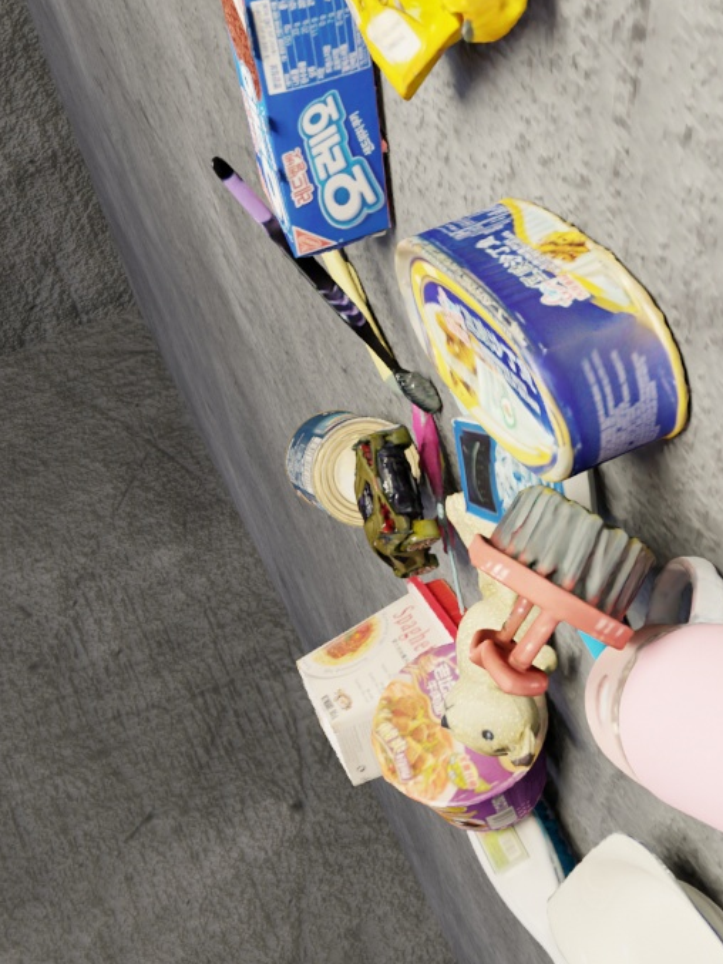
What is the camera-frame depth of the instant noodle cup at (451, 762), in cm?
85.2
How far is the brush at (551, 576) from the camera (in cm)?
46.7
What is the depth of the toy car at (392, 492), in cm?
78.0
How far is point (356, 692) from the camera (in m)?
0.899
